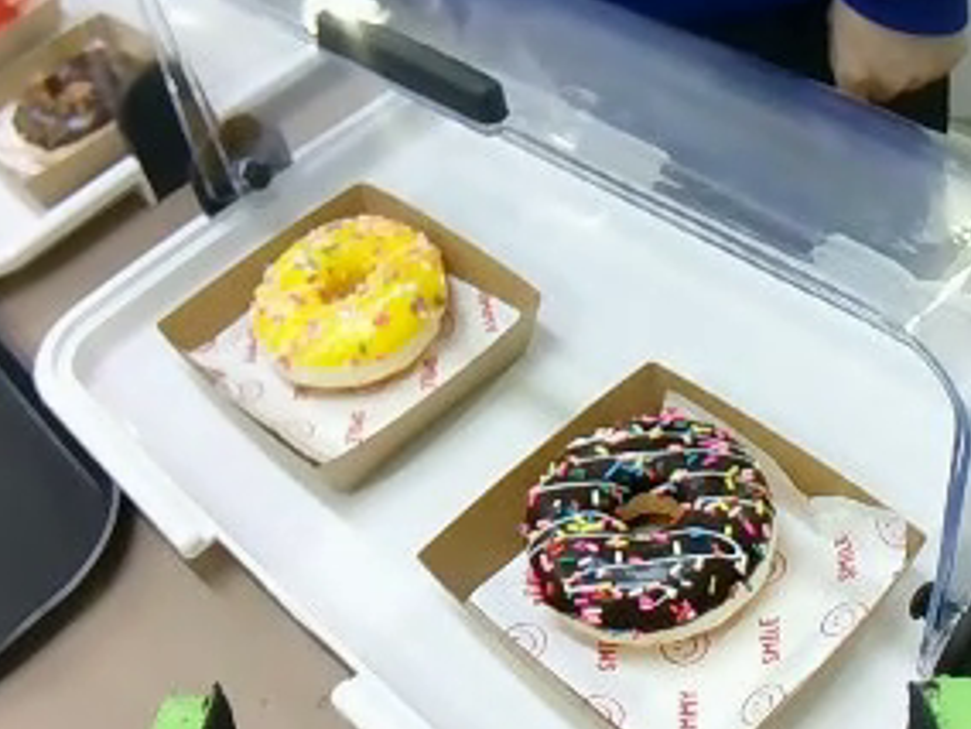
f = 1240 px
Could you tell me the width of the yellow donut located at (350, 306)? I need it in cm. Approximately 9.1 centimetres.
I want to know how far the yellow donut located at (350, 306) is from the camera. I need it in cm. About 54.6 centimetres.
